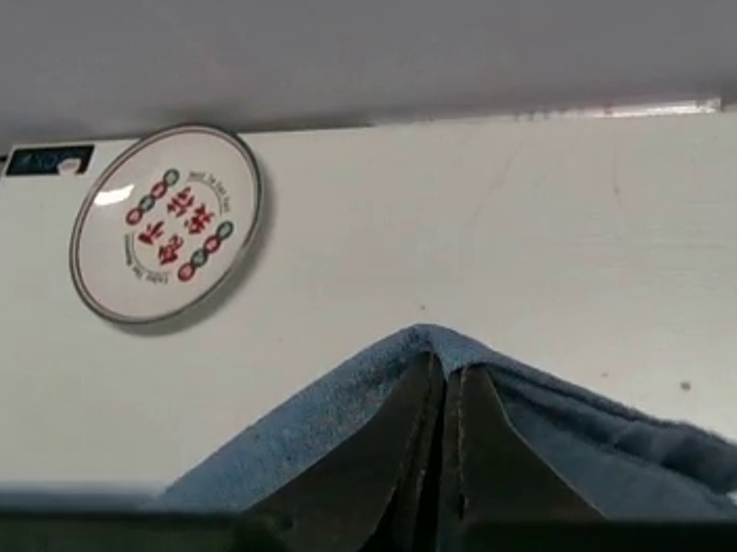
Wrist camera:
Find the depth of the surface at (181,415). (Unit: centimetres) 70.0 centimeters
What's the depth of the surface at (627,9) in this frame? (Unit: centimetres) 55.1 centimeters
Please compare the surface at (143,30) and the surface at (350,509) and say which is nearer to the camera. The surface at (350,509)
